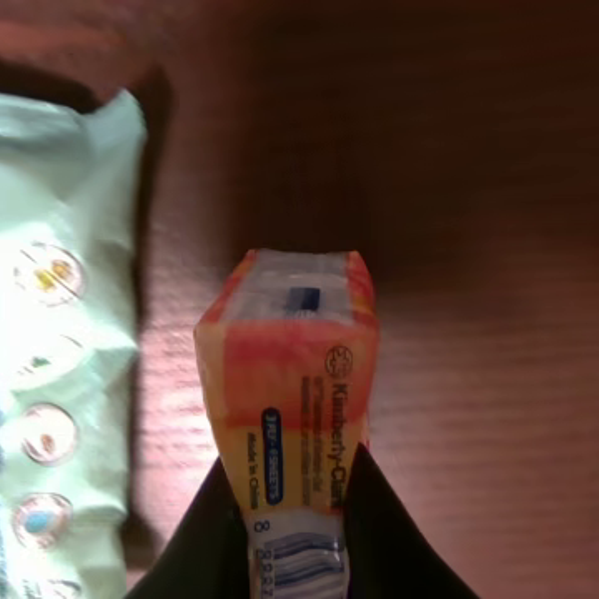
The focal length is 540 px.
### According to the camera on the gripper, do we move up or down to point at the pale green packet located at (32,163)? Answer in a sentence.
It's up.

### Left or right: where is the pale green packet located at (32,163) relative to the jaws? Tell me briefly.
The pale green packet located at (32,163)? left.

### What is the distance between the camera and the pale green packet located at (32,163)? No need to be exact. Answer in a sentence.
Its depth is about 97 mm.

